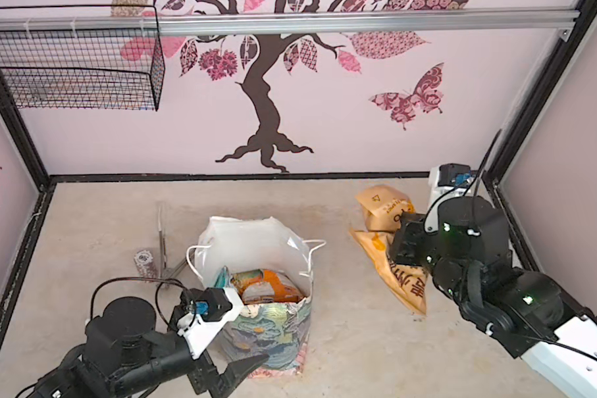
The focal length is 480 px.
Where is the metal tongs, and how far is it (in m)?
(161, 238), 1.095 m
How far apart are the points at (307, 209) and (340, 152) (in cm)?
19.0
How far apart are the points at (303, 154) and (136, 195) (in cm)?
43.8
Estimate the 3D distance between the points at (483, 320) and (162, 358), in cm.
36.1
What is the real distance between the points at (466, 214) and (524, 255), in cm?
75.6
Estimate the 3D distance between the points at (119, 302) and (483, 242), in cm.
39.7
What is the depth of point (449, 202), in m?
0.55
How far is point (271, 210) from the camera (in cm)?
117.2
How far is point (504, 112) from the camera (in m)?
1.16
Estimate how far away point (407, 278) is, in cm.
69.9
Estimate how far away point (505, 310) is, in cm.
49.1
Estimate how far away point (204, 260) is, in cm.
84.1
